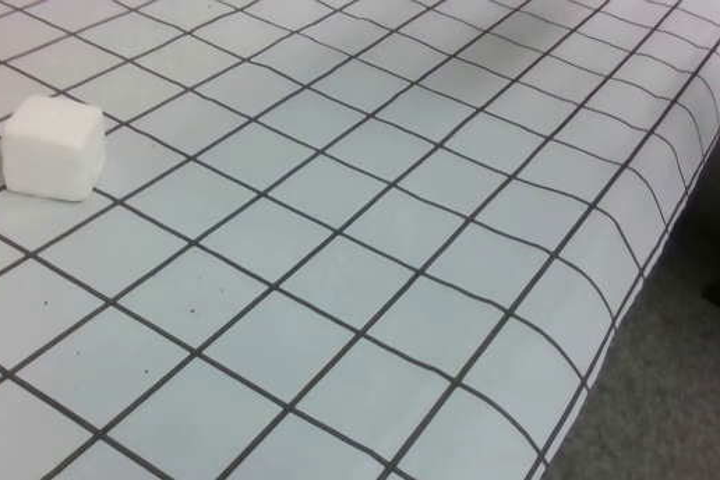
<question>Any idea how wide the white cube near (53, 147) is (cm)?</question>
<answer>5 cm</answer>
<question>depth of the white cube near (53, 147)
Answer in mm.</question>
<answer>347 mm</answer>
